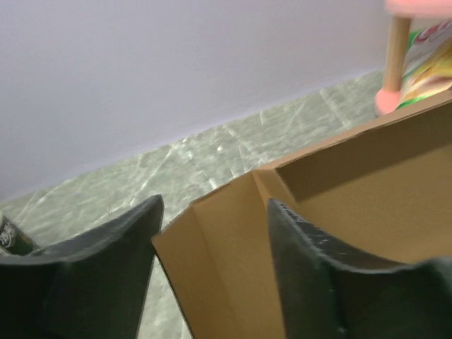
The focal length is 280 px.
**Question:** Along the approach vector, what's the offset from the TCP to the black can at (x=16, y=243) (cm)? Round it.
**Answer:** 7cm

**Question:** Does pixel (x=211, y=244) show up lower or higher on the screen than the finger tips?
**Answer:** Lower

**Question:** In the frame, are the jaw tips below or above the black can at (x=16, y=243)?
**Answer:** Above

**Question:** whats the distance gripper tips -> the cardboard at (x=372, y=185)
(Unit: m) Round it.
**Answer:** 0.14m

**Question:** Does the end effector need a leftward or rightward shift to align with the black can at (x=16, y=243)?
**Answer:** Left

